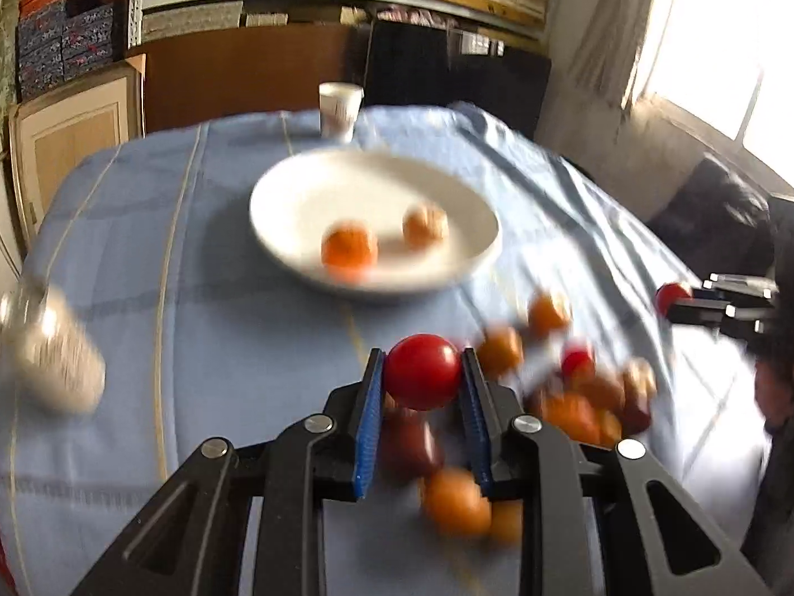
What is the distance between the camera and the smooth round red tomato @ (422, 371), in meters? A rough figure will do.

about 0.11 m

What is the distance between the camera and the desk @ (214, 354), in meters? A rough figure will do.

about 0.21 m

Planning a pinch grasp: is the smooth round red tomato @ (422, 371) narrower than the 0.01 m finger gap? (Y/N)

N

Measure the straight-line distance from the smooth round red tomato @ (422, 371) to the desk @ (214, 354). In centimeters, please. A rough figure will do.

about 19 cm

